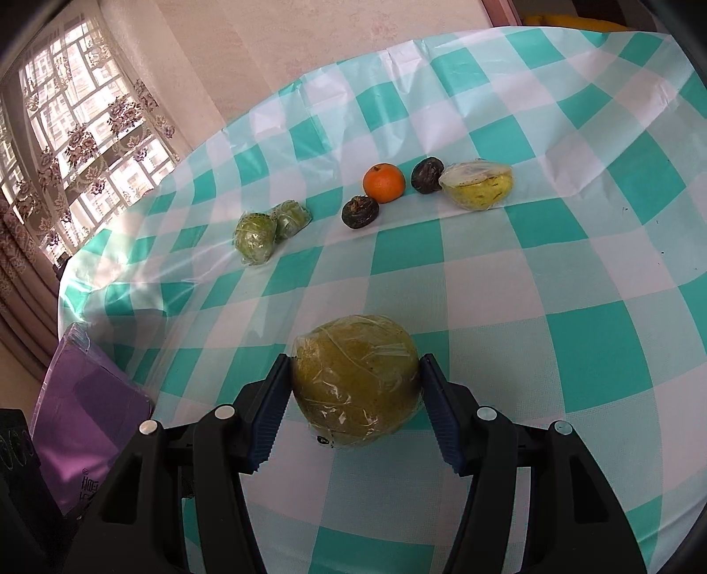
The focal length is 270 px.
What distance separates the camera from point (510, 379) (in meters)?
0.112

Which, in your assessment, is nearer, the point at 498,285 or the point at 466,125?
the point at 498,285

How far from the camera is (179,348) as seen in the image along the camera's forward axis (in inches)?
10.33

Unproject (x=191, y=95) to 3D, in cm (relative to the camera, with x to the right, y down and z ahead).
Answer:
(-57.7, -69.2, 63.1)

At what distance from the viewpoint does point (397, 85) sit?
26.3cm

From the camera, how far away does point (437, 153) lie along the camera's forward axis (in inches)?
10.45

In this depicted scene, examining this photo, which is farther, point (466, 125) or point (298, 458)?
point (466, 125)

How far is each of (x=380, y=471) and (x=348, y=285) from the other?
0.136 m

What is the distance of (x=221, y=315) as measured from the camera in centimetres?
26.5

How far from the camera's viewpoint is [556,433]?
5.7 centimetres

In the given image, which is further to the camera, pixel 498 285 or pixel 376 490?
pixel 498 285

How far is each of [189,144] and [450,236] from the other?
1180 mm

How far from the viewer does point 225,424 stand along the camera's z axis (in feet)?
0.226

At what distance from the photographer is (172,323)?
0.314 meters

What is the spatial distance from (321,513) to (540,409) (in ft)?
0.379

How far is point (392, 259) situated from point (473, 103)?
216 millimetres

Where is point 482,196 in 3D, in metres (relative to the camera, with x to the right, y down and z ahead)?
(0.094, -0.072, 0.179)
